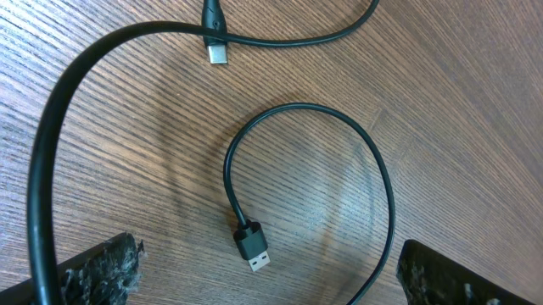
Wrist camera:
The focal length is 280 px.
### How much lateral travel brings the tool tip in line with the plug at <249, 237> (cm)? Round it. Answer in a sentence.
For the fingers to line up with the plug at <249, 237>, the hand should shift 1 cm left.

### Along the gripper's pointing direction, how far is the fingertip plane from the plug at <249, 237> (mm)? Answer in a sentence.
Only counting the approach direction, the plug at <249, 237> is forward of the fingertip plane by 37 mm.

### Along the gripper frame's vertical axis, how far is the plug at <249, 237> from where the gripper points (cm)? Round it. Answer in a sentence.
The up/down move of the end effector in its own frame that lines it up with the plug at <249, 237> is 3 cm down.

